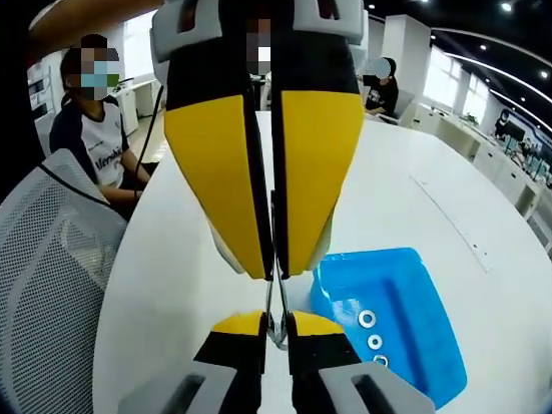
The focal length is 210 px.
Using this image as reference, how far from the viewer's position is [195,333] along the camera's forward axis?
0.16 metres

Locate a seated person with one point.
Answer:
[89, 122]

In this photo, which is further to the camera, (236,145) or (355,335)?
(355,335)

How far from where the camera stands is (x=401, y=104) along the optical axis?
72.98 inches

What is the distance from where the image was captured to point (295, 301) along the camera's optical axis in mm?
200

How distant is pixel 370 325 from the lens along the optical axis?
174mm

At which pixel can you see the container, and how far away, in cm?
(429, 314), 14.7 cm

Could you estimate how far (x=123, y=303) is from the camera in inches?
6.74

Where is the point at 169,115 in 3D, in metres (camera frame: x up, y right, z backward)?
(0.022, -0.026, -0.043)

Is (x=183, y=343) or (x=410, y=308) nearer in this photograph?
(x=183, y=343)

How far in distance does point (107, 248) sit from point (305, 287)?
26.4 cm

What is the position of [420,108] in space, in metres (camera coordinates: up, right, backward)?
(1.667, 2.360, -2.634)

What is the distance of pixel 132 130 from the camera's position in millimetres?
2701

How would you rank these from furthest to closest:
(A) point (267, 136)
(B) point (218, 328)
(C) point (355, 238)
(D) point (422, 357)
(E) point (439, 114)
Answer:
(E) point (439, 114), (A) point (267, 136), (C) point (355, 238), (D) point (422, 357), (B) point (218, 328)

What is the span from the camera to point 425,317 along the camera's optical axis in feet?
0.50

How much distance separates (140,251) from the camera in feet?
0.75

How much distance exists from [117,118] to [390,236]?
95.5cm

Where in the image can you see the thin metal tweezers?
(284, 304)

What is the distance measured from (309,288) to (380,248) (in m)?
0.12

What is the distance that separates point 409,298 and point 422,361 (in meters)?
0.07
